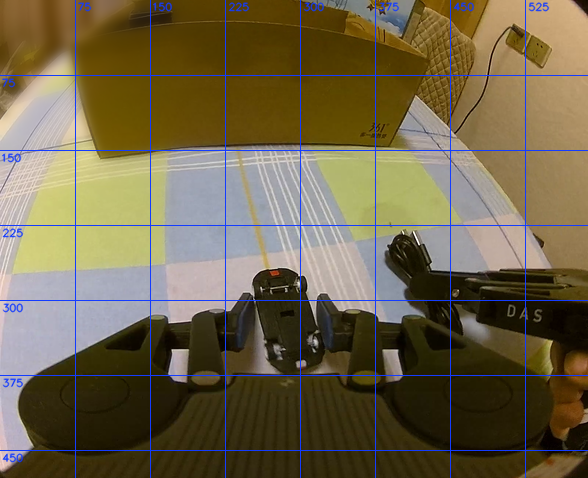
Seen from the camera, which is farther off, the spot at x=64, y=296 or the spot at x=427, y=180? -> The spot at x=427, y=180.
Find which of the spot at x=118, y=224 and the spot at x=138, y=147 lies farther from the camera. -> The spot at x=138, y=147.
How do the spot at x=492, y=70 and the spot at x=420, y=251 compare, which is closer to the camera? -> The spot at x=420, y=251.
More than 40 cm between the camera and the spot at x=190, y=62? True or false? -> False.
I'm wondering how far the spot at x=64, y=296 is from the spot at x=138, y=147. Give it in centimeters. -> 15.7 cm.
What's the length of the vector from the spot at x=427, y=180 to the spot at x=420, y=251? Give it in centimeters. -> 14.9 cm.
